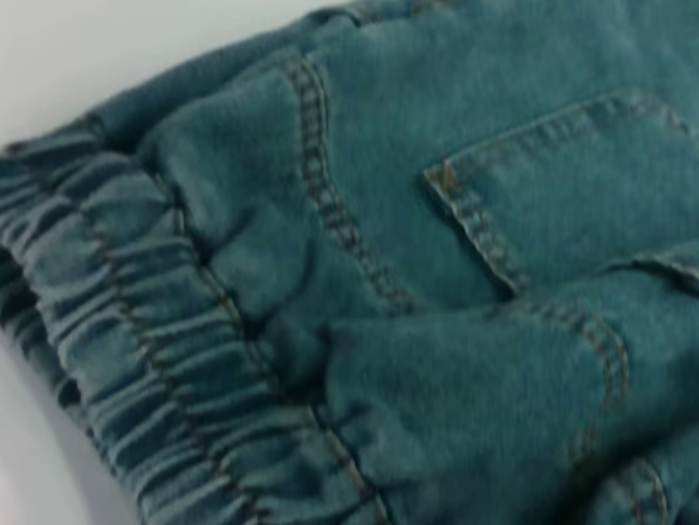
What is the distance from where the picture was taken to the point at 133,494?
0.22m

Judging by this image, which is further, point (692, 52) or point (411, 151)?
point (692, 52)

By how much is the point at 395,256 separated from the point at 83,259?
0.292 feet

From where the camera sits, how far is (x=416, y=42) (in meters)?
0.31

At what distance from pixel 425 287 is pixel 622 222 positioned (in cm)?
8.0

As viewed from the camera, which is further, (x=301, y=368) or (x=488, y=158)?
(x=488, y=158)

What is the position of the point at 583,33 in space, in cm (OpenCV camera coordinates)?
(7.9, -7.8, 35.8)

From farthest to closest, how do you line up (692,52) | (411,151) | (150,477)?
(692,52) > (411,151) > (150,477)

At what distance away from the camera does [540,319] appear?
25.9 cm

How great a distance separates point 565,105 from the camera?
1.125 ft

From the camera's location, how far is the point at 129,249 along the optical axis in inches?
9.12

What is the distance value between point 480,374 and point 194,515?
7.4 cm

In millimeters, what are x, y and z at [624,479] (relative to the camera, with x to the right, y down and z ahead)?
(68, 54, 253)

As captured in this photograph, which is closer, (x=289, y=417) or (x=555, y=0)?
(x=289, y=417)

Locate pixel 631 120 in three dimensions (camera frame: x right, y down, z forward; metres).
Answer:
(0.095, -0.048, 0.354)

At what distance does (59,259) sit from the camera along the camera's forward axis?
223mm

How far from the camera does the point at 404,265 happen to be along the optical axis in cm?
28.2

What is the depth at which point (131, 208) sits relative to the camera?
0.23 meters

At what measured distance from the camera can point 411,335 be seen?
0.25 m

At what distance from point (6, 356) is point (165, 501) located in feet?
0.17

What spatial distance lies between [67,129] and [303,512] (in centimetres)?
10.5

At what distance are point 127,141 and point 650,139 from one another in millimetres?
184

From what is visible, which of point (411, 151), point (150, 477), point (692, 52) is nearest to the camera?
point (150, 477)
